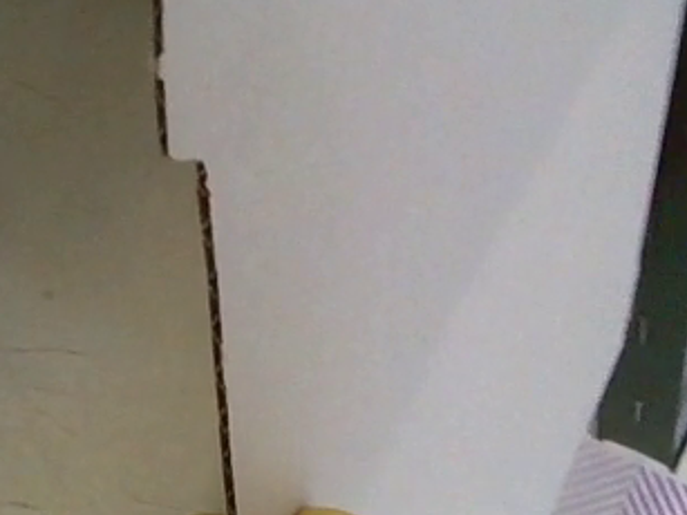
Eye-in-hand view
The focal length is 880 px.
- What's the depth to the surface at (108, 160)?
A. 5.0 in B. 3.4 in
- A.
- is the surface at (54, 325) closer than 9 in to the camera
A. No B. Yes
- B.
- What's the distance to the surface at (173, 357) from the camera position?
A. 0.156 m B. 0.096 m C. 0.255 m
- A.
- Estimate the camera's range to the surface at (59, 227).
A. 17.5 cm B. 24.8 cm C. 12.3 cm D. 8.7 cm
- C.
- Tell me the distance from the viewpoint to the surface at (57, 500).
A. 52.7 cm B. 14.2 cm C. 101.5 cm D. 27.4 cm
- B.
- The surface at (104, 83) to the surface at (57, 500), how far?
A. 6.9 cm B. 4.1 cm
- A.
